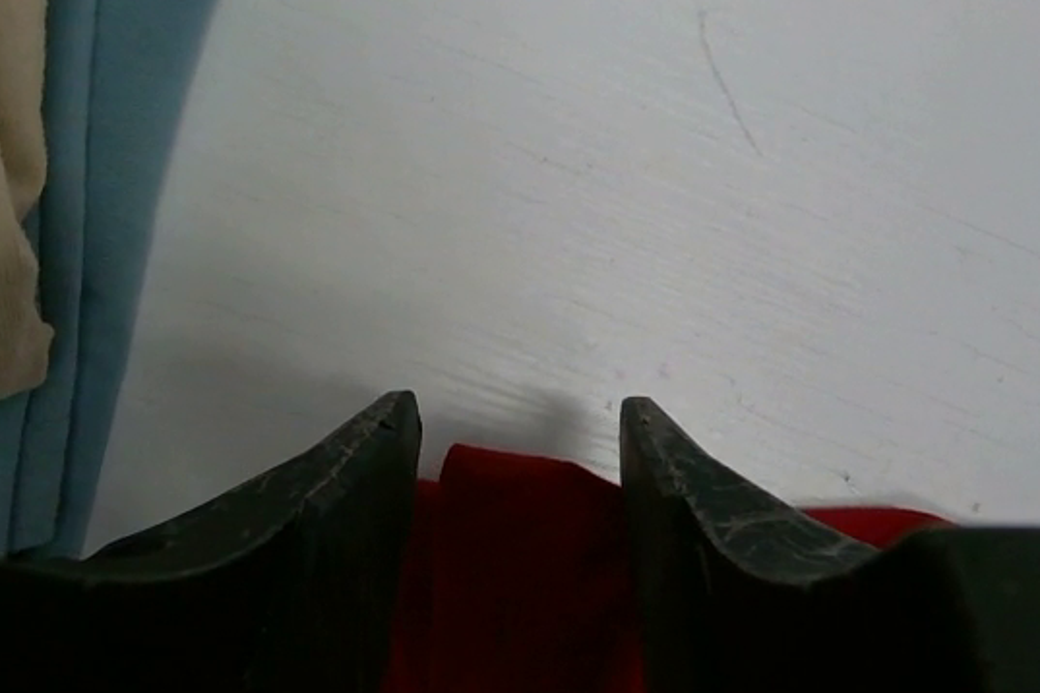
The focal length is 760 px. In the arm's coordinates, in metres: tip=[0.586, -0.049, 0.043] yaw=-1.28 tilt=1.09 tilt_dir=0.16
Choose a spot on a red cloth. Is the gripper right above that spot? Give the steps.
Red cloth: pixel (512, 686)
Going straight down, the gripper lands at: (494, 420)
Gap right in the picture ≈ 0.004 m
Gap up in the picture ≈ -0.056 m
Picture right, in the arm's axes = (cos(yaw), sin(yaw)) = (cos(-1.28), sin(-1.28)) = (0.287, -0.958)
Picture up, in the arm's axes = (-sin(yaw), cos(yaw)) = (0.958, 0.287)
Move = gap right × picture right + gap up × picture up = 0.004 × (0.287, -0.958) + (-0.056) × (0.958, 0.287) = (-0.052, -0.020) m
Target = tip + move = (0.586, -0.049) + (-0.052, -0.020) = (0.534, -0.069) m
Length of the move = √((-0.052)² + (-0.020)²) = 0.056 m
Lined up (within 0.02 m)? 0.056 ≥ 0.02, so no
